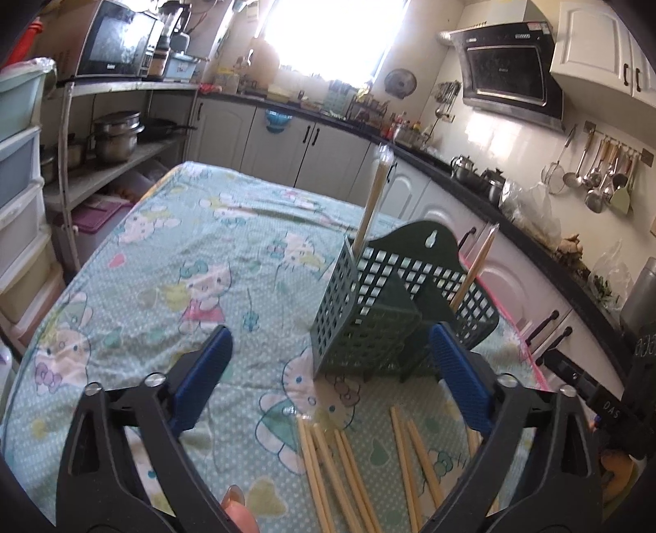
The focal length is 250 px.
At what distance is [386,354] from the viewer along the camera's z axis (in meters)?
0.225

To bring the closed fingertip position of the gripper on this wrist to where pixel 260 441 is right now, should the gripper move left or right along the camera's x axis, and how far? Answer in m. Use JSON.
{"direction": "left", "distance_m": 0.053}

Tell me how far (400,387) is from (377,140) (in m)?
1.584

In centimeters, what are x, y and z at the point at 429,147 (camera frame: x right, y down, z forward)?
(77.4, -86.4, 167.2)

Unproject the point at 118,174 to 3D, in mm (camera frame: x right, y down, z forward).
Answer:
(-827, -346, 697)

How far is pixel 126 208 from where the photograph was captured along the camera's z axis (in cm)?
76.7

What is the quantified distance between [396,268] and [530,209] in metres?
0.635

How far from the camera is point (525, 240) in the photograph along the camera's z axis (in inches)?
19.83

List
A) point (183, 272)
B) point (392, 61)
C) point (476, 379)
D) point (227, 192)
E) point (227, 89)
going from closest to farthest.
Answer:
point (476, 379) < point (183, 272) < point (227, 192) < point (227, 89) < point (392, 61)

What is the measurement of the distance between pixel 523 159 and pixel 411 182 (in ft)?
2.309

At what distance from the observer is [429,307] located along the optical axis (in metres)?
0.247

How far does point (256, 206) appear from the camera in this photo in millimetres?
473

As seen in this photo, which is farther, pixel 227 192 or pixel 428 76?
pixel 428 76

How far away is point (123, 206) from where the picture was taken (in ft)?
2.416

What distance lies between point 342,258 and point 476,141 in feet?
5.578

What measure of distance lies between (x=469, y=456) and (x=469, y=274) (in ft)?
0.715

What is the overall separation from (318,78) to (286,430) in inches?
91.23

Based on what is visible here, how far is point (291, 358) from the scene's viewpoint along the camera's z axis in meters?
0.240

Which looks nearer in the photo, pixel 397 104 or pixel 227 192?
pixel 227 192

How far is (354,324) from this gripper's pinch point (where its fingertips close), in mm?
72

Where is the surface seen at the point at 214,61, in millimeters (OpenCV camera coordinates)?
(-897, -1584, 1380)

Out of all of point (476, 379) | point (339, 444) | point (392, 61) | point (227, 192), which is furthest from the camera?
point (392, 61)

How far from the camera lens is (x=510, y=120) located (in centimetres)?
104.8

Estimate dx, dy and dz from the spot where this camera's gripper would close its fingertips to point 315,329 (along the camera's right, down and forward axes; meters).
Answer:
(-0.013, 0.037, 0.134)

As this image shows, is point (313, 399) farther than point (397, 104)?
No

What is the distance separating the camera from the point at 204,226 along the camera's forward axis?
0.364 m

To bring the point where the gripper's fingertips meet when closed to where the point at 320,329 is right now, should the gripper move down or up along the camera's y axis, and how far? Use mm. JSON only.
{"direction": "down", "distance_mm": 35}
